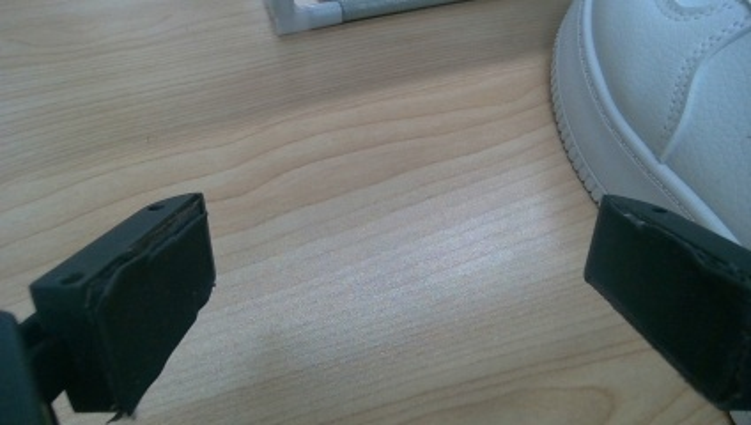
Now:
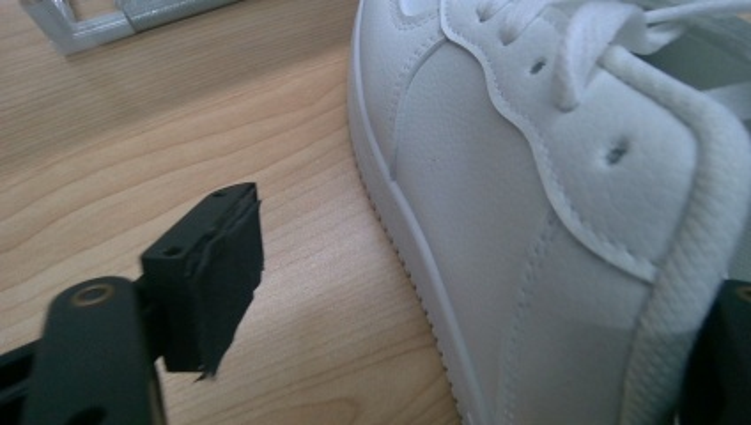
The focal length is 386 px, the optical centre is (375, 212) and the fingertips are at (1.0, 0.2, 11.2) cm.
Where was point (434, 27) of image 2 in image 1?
[738, 14]
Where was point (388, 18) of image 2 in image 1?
[656, 12]
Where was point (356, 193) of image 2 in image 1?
[572, 186]
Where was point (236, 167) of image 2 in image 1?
[449, 147]
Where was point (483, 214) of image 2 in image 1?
out of view
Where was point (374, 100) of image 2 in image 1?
[641, 85]
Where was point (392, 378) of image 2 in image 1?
[644, 372]
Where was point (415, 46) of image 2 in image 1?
[709, 33]
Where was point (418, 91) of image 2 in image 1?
[719, 72]
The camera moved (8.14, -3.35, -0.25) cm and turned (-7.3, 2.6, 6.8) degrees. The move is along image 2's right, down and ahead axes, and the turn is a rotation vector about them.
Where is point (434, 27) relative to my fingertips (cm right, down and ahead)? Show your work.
In image 1: (738, 14)
Lens distortion: small
Without the rotation = (738, 14) rotated by (7.3, -2.6, -6.8) degrees = (705, -87)
Shift in x = 705 − 434 = 271 px
Pixels from centre = 705 − 375 = 330 px
Depth = (focal length × move right − pixels from centre × move ahead) / shift = (386 × 8.14 − 330 × (-0.25)) / 271 = (3142.04 − (-82.5)) / 271 = 3224.54 / 271 = 11.9 cm
Right of the camera = (x − centre x) × depth / focal length = (434 − 375) × 11.9 / 386 = 1.8 cm
Down from the camera = (y − centre y) × depth / focal length = (27 − 212) × 11.9 / 386 = -5.7 cm
From the fingertips = (right, down, depth) − fingertips = (1.8, -5.7, 11.9) − (1.0, 0.2, 11.2) = (0.8, -5.9, 0.7) cm
Between the fingers? no
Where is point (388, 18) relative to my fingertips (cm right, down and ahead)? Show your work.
In image 1: (656, 12)
Lens distortion: small
Without the rotation = (656, 12) rotated by (7.3, -2.6, -6.8) degrees = (622, -81)
Shift in x = 622 − 388 = 234 px
Pixels from centre = 622 − 375 = 247 px
Depth = (focal length × move right − pixels from centre × move ahead) / shift = (386 × 8.14 − 247 × (-0.25)) / 234 = (3142.04 − (-61.75)) / 234 = 3203.79 / 234 = 13.7 cm
Right of the camera = (x − centre x) × depth / focal length = (388 − 375) × 13.7 / 386 = 0.5 cm
Down from the camera = (y − centre y) × depth / focal length = (18 − 212) × 13.7 / 386 = -6.9 cm
From the fingertips = (right, down, depth) − fingertips = (0.5, -6.9, 13.7) − (1.0, 0.2, 11.2) = (-0.5, -7.1, 2.5) cm
Between the fingers? no
